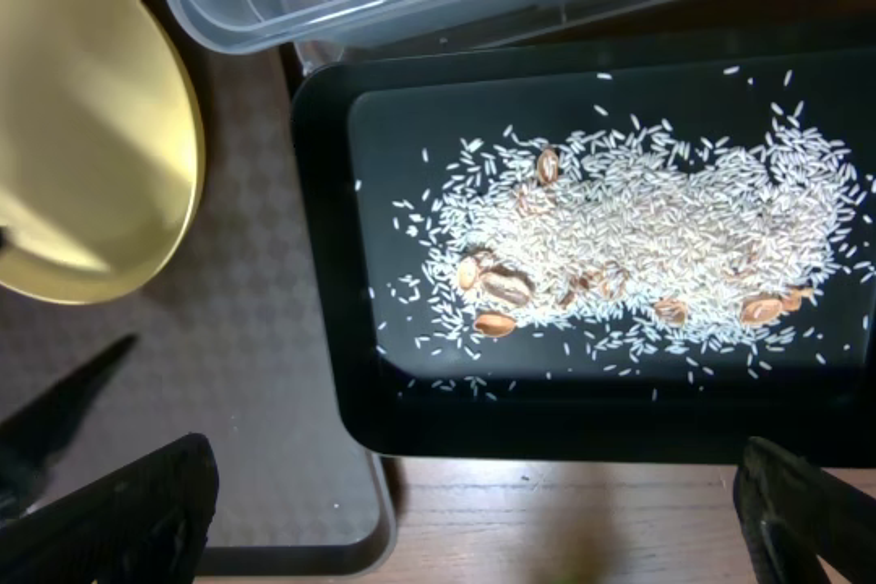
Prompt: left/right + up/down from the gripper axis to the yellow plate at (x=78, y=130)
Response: Left 20.9 cm; up 3.3 cm.

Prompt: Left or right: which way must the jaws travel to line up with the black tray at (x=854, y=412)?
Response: Right.

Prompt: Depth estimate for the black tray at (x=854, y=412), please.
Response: 25.6 cm.

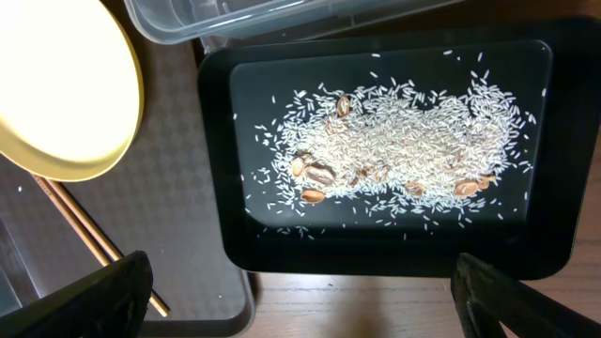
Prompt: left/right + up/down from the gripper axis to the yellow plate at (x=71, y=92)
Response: Left 21.3 cm; up 1.8 cm.

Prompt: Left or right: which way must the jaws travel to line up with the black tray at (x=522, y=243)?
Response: Right.

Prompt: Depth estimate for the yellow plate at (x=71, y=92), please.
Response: 28.3 cm.

